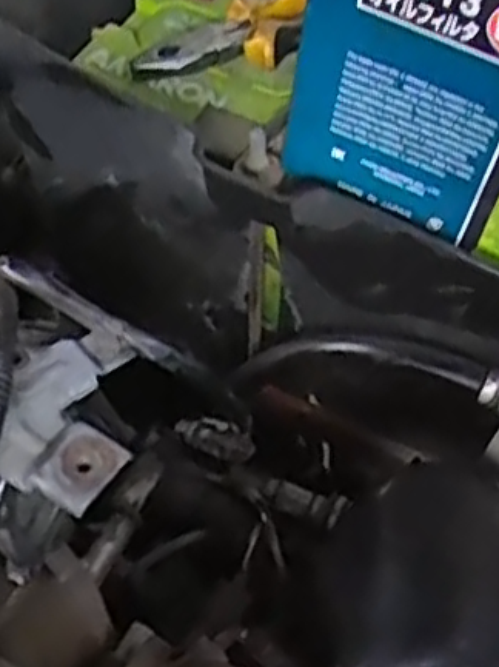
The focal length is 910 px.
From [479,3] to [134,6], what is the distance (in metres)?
0.28

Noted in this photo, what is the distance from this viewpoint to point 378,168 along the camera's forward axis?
425mm

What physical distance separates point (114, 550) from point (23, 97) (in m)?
0.26

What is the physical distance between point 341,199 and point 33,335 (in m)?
0.17

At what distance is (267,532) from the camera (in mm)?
486

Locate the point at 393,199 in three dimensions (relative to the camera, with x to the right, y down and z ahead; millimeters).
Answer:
(70, -65, 436)

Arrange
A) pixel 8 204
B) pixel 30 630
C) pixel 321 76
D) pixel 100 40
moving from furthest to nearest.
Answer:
1. pixel 8 204
2. pixel 100 40
3. pixel 30 630
4. pixel 321 76

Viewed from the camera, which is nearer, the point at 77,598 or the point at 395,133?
the point at 395,133

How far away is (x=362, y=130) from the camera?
0.41 metres

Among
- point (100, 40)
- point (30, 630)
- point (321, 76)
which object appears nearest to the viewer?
point (321, 76)

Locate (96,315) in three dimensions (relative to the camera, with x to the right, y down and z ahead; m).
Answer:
(-0.068, -0.008, 0.413)

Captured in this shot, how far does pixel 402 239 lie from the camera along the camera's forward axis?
0.43 meters

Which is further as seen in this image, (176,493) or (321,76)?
(176,493)

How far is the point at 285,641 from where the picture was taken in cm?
47.2

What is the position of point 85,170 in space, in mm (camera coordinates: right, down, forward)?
(-93, -93, 523)

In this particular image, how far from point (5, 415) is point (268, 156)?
7.35 inches

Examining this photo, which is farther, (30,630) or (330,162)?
(30,630)

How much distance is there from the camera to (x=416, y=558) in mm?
436

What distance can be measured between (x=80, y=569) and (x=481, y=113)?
323 millimetres

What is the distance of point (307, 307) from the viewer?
54.5 centimetres

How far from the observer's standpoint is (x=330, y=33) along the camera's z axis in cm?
37.7

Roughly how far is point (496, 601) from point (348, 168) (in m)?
0.21

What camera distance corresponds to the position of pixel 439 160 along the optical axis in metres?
0.41
